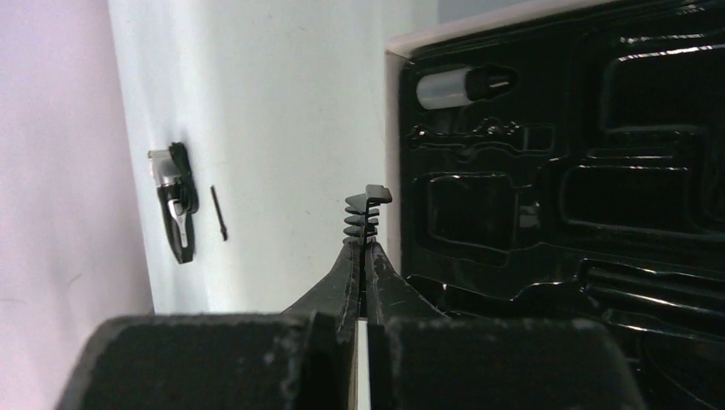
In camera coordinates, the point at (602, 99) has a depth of 19.1 centimetres.
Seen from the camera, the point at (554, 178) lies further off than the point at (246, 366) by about 16.0 centimetres.
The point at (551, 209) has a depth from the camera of 19.8 centimetres.
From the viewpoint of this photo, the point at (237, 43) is 43.8 centimetres away.
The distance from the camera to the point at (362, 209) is 14.7 centimetres.
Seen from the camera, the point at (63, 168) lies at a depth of 72.3 centimetres.
